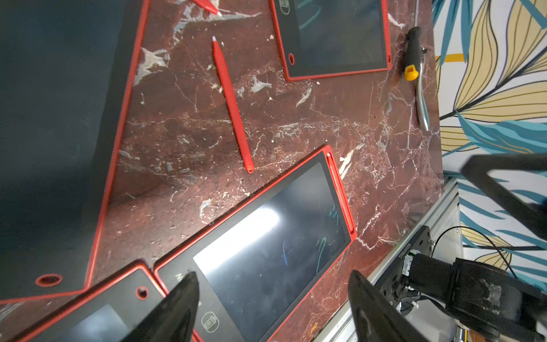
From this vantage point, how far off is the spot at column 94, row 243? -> 13.2 centimeters
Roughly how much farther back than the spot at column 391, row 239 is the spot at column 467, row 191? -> 16.5 centimeters
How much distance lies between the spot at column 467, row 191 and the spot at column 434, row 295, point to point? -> 36.3 centimeters
